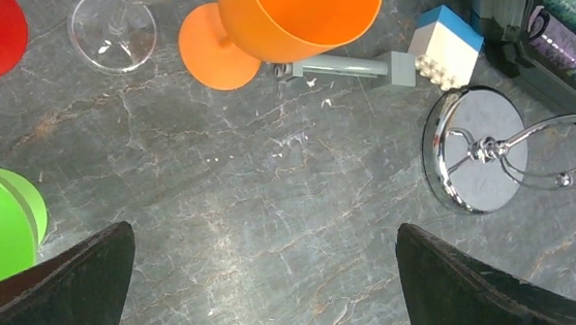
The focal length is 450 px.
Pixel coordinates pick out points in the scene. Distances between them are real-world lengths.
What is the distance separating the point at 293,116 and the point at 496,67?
0.876 feet

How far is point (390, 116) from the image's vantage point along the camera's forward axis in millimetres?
466

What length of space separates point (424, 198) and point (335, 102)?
0.148 metres

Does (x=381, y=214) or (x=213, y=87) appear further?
(x=381, y=214)

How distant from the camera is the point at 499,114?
0.506 meters

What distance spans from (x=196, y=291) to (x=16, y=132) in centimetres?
18.6

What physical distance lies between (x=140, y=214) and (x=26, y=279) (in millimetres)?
268

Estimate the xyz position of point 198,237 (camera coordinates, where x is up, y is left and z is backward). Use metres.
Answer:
(-0.064, 0.076, -0.374)

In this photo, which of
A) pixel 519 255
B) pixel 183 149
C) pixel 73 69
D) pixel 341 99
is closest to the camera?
pixel 73 69

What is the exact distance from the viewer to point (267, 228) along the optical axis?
402 millimetres

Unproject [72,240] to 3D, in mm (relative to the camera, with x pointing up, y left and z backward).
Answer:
(-60, 163, -331)

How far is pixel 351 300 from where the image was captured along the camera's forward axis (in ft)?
1.446

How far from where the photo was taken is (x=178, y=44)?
37.0 cm

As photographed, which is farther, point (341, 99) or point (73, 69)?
point (341, 99)

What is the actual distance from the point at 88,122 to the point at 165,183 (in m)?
0.076

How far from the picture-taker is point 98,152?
34.1 centimetres

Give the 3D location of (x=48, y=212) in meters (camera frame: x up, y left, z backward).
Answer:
(-0.037, 0.179, -0.324)

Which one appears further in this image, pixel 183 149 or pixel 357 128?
pixel 357 128

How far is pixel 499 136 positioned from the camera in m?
0.504

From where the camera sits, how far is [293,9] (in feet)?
1.028

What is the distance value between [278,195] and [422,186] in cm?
17.0

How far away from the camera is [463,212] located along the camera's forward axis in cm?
49.9

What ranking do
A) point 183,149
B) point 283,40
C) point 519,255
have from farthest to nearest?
point 519,255, point 183,149, point 283,40
